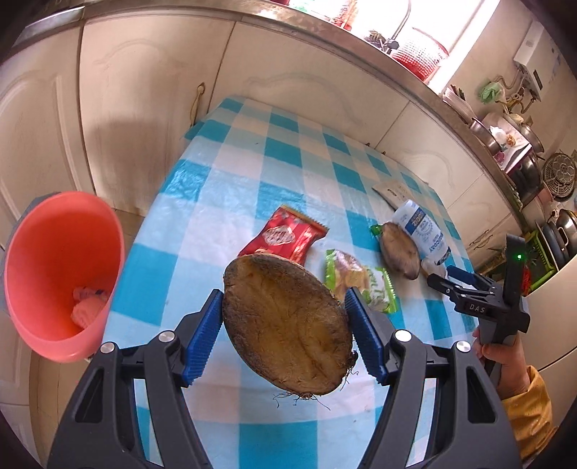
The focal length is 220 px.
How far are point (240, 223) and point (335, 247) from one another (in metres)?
0.101

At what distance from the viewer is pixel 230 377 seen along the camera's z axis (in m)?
0.118

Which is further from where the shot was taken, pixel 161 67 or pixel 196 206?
pixel 161 67

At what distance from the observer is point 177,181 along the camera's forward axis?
0.196m

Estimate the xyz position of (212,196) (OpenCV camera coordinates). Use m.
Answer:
(-0.070, -0.038, 0.203)

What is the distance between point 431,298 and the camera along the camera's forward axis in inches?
9.63

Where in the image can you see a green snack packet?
[361,285]

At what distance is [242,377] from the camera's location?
12.1 cm

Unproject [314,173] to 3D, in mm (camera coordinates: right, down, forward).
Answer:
(41, -87, 299)

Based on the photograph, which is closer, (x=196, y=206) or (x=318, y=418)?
(x=318, y=418)

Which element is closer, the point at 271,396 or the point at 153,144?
the point at 271,396

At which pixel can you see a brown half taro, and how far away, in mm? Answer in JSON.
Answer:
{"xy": [285, 325], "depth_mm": 103}

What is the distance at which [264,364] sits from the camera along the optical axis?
3.87 inches

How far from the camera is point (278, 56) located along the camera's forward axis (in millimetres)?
328

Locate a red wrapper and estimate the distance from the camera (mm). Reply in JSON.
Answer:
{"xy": [285, 238], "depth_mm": 184}

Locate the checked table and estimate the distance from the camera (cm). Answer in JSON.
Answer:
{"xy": [224, 180], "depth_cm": 22.1}

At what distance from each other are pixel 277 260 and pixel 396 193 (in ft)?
1.067

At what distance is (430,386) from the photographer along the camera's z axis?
161 mm

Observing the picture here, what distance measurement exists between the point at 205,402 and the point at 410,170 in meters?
0.659

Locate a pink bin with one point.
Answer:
[58,271]

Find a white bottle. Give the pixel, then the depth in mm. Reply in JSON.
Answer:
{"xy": [422, 231], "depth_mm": 244}

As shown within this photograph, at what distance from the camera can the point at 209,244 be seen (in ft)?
0.564

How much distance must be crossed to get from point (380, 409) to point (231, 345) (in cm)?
14.0
